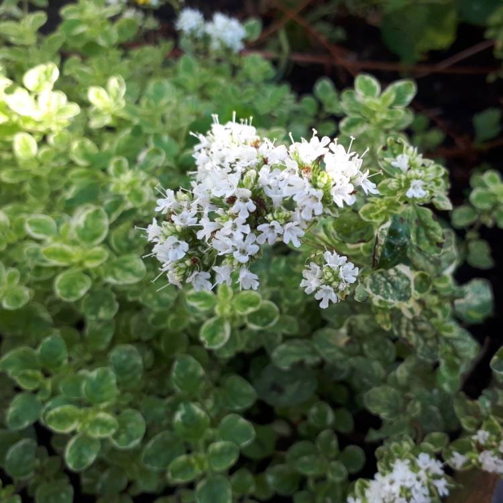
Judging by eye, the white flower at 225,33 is two hundred eighty-five millimetres from the camera.
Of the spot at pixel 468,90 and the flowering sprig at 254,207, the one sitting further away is the spot at pixel 468,90.
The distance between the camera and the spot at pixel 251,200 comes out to one hundred eighty-nine millimetres.
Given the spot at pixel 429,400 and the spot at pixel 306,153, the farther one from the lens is the spot at pixel 429,400.
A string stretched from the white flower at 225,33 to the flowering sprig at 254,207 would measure one hundred eighteen millimetres.
